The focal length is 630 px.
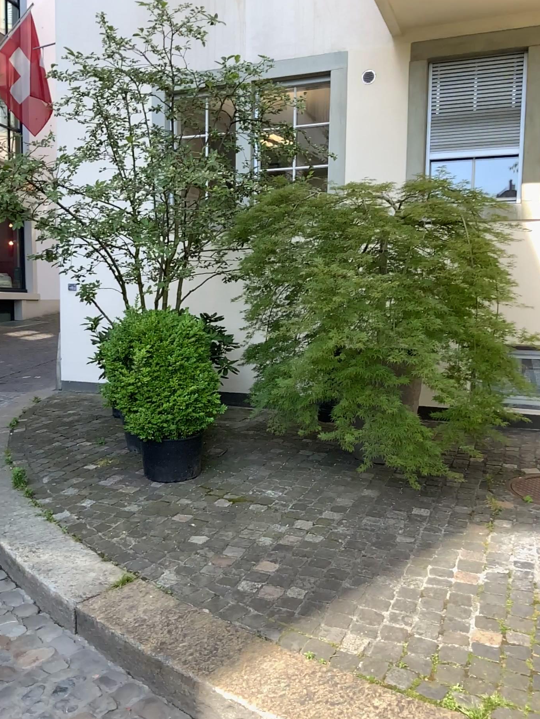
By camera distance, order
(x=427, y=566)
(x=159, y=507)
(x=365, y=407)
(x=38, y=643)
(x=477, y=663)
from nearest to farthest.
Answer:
(x=477, y=663) < (x=38, y=643) < (x=427, y=566) < (x=159, y=507) < (x=365, y=407)

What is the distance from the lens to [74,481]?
12.8 ft

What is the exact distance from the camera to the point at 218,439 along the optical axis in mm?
4767

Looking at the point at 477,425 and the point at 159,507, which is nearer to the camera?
the point at 159,507

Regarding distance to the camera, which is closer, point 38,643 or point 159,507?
point 38,643

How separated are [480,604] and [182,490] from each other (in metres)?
1.89

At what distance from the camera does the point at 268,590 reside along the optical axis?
2.57 metres

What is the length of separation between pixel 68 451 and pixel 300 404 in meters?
1.75

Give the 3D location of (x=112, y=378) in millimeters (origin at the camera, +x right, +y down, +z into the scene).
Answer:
(-957, 114, 3812)

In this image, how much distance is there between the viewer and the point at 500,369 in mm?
3735

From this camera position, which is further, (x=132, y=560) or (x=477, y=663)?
(x=132, y=560)

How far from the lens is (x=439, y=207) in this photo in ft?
11.9

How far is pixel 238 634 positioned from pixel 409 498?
1630 mm

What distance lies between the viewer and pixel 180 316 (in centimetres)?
399

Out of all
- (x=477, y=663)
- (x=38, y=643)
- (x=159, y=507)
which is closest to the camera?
(x=477, y=663)

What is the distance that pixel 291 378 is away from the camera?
3.91 meters

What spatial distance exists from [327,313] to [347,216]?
1.91ft

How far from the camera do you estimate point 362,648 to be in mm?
2172

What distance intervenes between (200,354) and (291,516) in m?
1.21

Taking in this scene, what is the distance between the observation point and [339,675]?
204cm

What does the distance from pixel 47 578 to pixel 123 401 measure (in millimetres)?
1289

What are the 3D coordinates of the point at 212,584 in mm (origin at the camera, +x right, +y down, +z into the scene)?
(-240, 940, 2625)

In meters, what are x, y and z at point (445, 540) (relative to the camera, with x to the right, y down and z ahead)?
(0.84, 0.87, 3.02)
